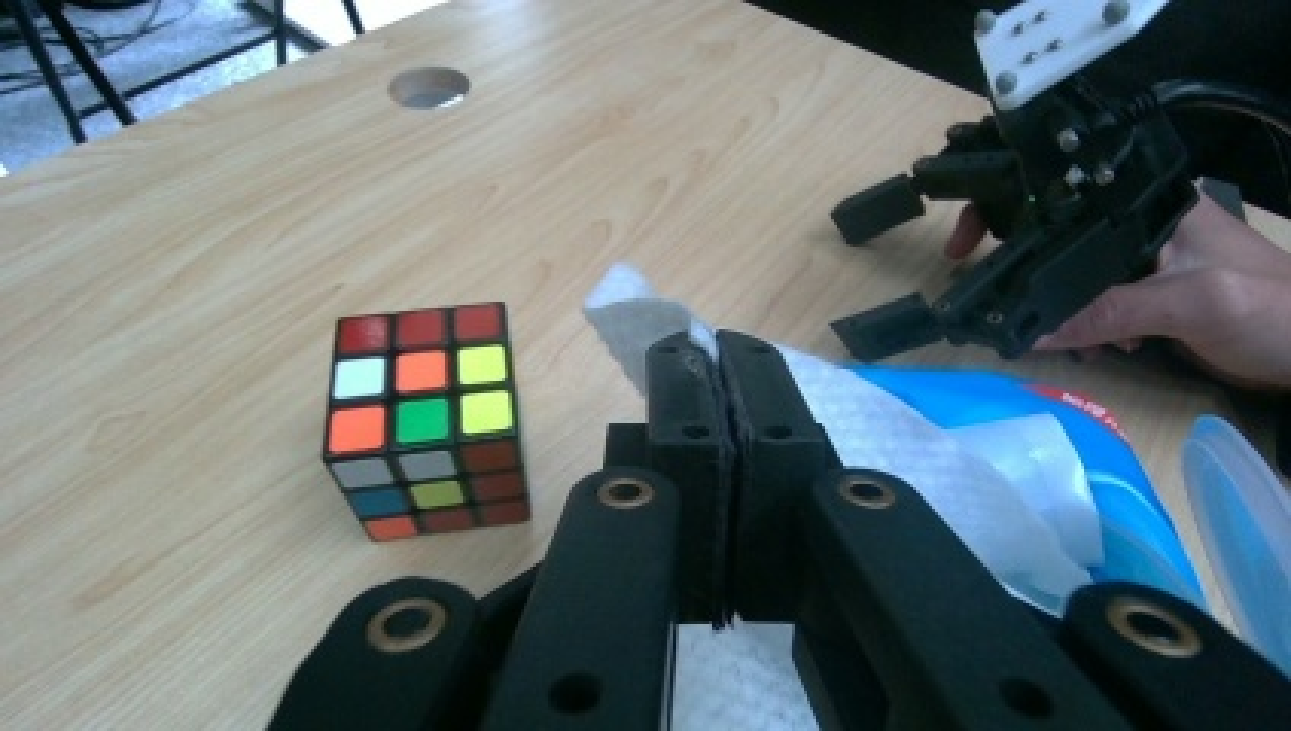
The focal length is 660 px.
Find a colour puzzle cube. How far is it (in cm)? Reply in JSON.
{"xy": [424, 461], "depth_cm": 19.5}
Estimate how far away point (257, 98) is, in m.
0.390
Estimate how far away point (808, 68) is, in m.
0.453
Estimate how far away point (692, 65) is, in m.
0.444
